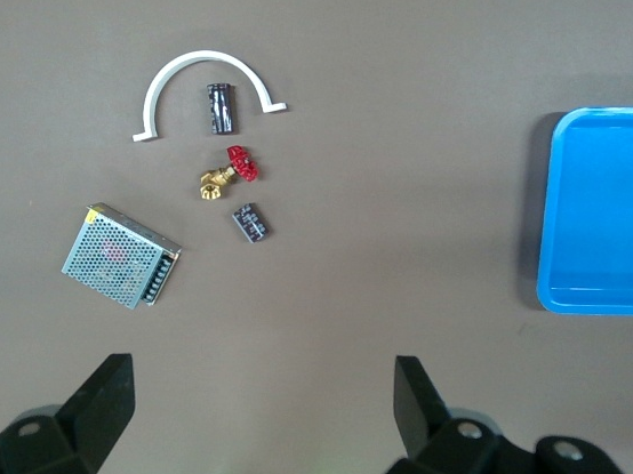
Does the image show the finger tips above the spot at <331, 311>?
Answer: no
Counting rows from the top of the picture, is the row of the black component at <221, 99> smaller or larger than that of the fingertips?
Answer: smaller
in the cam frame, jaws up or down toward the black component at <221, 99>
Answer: up
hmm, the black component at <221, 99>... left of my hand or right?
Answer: left
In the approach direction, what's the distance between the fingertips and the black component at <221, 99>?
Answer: 41cm
